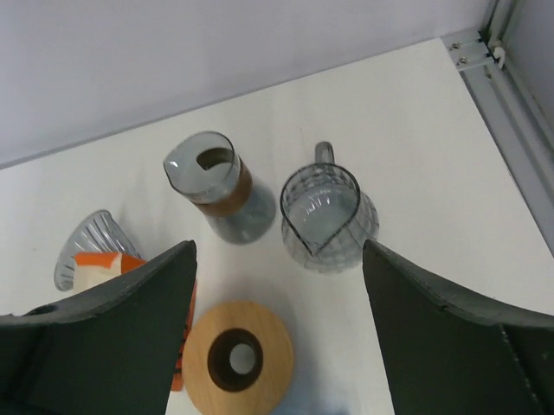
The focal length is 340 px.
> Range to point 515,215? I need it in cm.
35.6 centimetres
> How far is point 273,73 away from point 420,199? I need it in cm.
28.5 centimetres
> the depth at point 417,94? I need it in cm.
44.8 centimetres
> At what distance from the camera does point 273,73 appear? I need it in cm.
50.8 centimetres
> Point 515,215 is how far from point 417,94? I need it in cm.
19.7 centimetres
